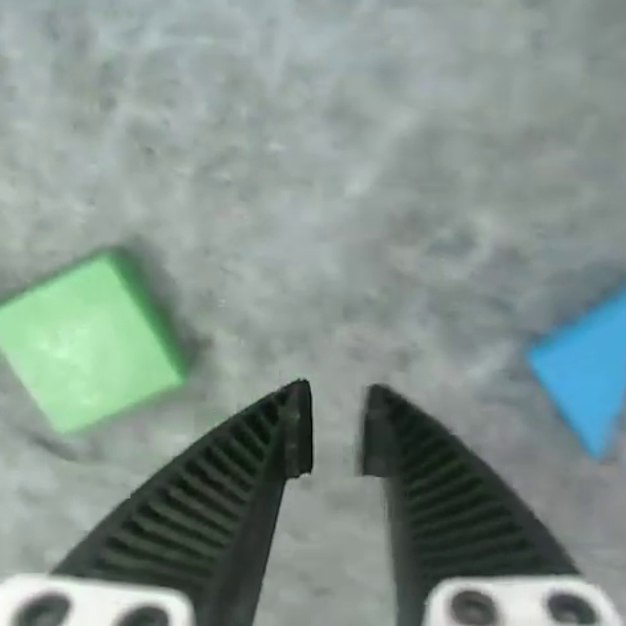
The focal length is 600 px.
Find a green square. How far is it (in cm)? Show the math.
Location: (84, 336)
Edge pixels: (20, 379), (159, 307)
Apparent size = √((159 - 20)² + (379 - 307)²) = 157 px
Physical size ≈ 3.8 cm
Distance = focal length · physical size / apparent size = 600 · 3.8 / 157 = 14.5 cm
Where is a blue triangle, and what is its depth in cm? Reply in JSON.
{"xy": [596, 362], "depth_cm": 14.7}
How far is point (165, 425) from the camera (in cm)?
16.2
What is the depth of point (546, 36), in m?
0.135
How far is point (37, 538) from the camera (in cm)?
17.2
